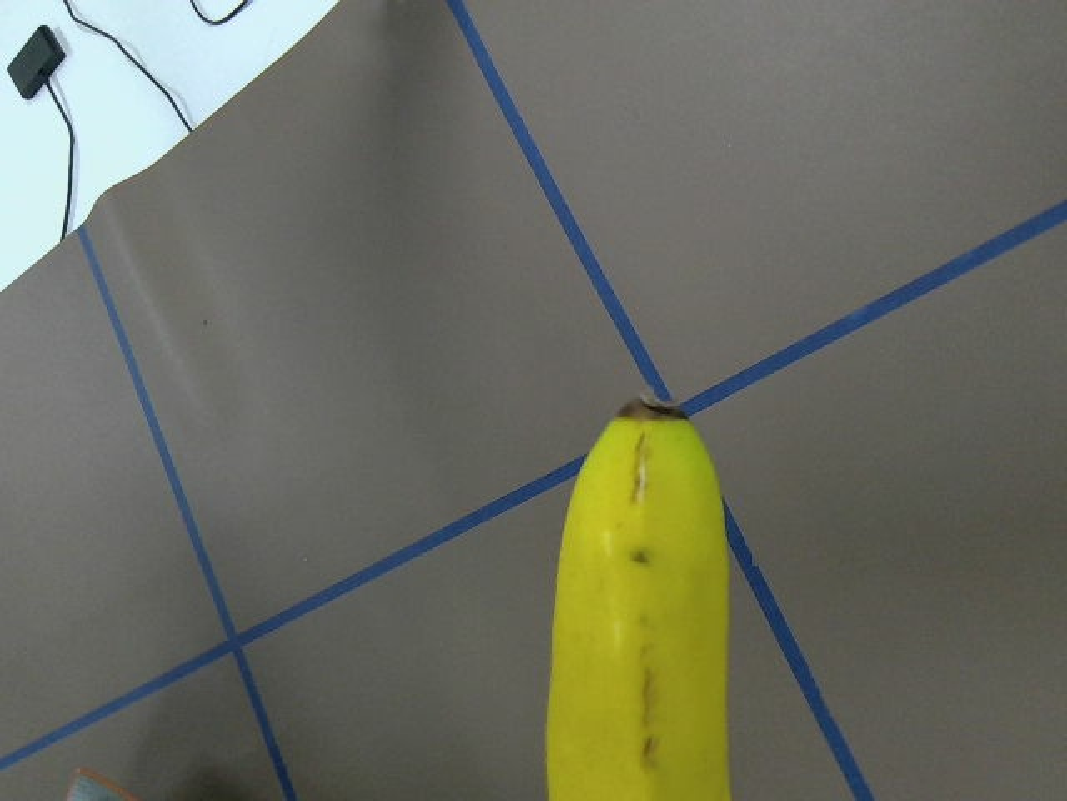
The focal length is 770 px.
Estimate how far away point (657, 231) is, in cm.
51.1
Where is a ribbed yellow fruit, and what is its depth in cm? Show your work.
Pixel: (654, 668)
Endpoints: (556, 599), (727, 599)
Span in the image = 727 - 556 = 171 px
Actual span ≈ 4.2 cm
Distance from the camera = focal length × actual span / span in the image = 770 × 4.2 / 171 = 18.9 cm
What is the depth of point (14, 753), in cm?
71.1
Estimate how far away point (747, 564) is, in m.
0.480
